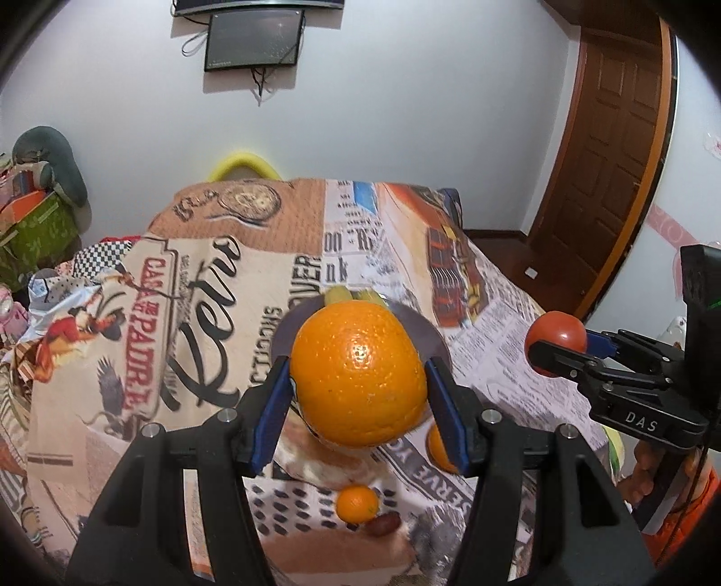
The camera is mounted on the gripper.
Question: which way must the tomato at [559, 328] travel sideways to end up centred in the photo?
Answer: left

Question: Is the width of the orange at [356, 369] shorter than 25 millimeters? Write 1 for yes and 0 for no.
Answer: 0

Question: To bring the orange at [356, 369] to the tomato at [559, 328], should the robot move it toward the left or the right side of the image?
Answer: right

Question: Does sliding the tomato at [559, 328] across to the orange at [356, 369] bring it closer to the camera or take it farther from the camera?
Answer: closer

